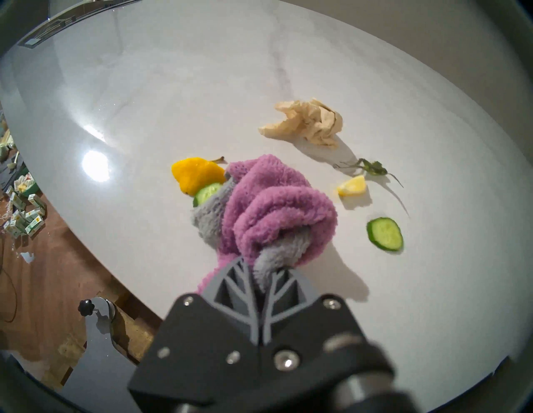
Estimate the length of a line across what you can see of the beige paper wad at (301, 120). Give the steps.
Actual span ≈ 3.1 cm
Endpoints: (299, 137), (304, 101)
Span in pixels = √((304 − 299)² + (137 − 101)²) = 36 px
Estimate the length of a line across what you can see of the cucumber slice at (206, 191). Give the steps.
Actual span ≈ 2.1 cm
Endpoints: (193, 204), (217, 182)
Span in pixels = √((217 − 193)² + (204 − 182)²) = 33 px
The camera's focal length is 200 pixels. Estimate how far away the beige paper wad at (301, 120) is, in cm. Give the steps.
Distance from the camera = focal length × actual span ÷ span in pixels = 200 × 3.1 ÷ 36 = 17.2 cm
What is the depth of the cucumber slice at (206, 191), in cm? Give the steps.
Distance from the camera = focal length × actual span ÷ span in pixels = 200 × 2.1 ÷ 33 = 12.7 cm
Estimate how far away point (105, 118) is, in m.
0.162
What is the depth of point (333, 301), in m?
0.072
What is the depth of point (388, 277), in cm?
12.8
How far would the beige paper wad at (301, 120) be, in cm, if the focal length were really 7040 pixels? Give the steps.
Distance from the camera = focal length × actual span ÷ span in pixels = 7040 × 3.1 ÷ 36 = 606.2 cm
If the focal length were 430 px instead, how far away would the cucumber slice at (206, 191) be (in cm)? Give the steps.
Distance from the camera = focal length × actual span ÷ span in pixels = 430 × 2.1 ÷ 33 = 27.4 cm
